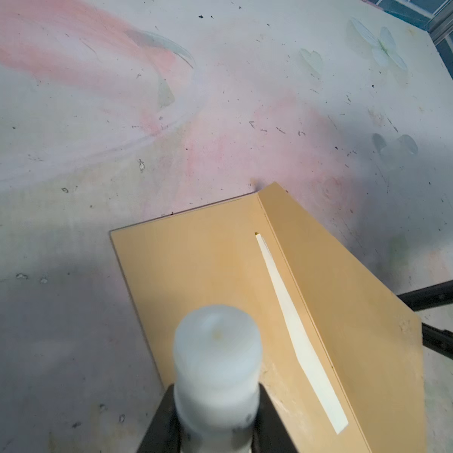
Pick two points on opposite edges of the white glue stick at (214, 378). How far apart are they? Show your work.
Actual size ≈ 2.2 cm
Edges: (174, 378), (259, 378)
Apparent size = 259 - 174 = 85 px
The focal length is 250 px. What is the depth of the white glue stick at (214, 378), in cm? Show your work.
Distance from the camera = focal length * actual size / apparent size = 250 * 2.2 / 85 = 6.5 cm
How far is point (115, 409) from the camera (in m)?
0.123
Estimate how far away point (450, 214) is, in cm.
31.8
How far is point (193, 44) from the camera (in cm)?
22.0
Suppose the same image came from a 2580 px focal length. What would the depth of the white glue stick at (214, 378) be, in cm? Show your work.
Distance from the camera = focal length * actual size / apparent size = 2580 * 2.2 / 85 = 66.8 cm
